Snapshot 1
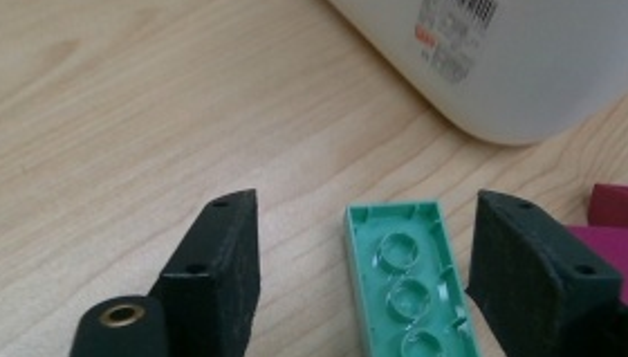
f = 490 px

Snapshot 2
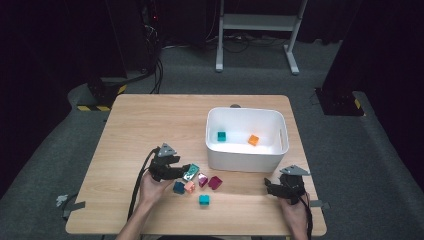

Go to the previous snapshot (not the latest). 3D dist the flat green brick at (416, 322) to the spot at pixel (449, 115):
8 cm
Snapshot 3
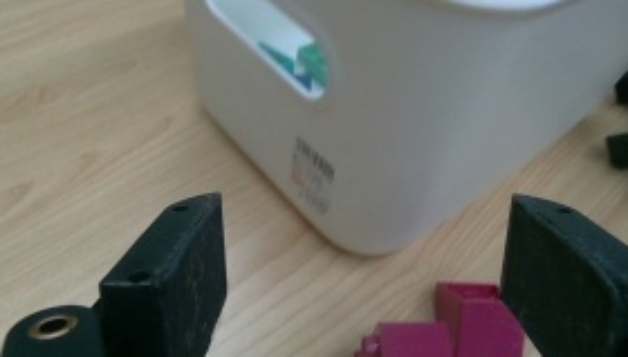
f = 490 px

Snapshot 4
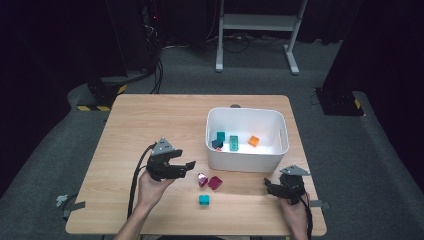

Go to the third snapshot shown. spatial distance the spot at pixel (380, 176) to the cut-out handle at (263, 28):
17 cm
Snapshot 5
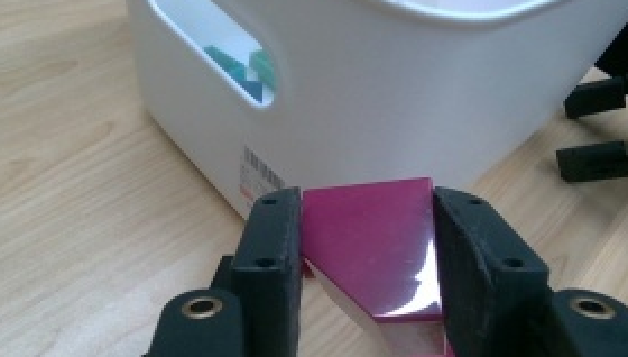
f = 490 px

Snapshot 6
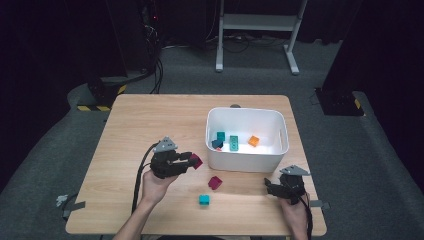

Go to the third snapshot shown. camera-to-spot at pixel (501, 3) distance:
13 cm
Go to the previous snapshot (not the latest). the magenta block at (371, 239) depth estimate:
11 cm
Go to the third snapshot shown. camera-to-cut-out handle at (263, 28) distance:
31 cm
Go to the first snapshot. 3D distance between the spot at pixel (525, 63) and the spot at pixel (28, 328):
17 cm
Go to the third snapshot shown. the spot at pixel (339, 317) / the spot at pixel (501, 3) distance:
15 cm
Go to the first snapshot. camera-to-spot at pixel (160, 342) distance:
6 cm
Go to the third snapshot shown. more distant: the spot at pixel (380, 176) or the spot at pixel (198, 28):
the spot at pixel (198, 28)
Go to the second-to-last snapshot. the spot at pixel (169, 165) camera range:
26 cm
